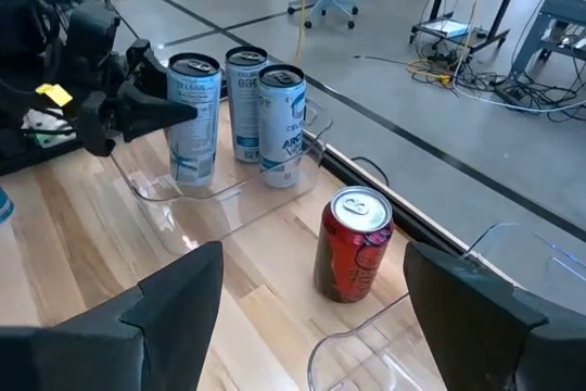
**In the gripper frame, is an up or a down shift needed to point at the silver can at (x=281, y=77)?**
up

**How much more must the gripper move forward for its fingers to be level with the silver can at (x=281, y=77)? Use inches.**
13.1 in

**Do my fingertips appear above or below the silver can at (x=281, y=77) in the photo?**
below

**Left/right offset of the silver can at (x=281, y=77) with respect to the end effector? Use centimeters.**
left 1.1 cm

